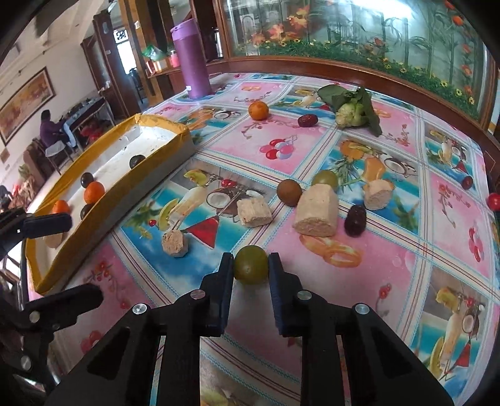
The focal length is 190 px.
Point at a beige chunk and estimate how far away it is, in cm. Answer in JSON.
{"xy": [316, 215], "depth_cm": 12.5}
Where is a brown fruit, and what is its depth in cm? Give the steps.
Location: (289, 190)
Edge pixels: (283, 203), (294, 180)
Size in the image = sqrt((294 - 283)**2 + (203 - 180)**2) = 25 px
Physical size ~ 2.1 cm
Distance = focal length * physical size / size in the image = 190 * 2.1 / 25 = 16.0 cm
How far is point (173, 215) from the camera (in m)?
0.181
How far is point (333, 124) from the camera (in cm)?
25.5
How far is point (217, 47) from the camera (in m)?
1.142
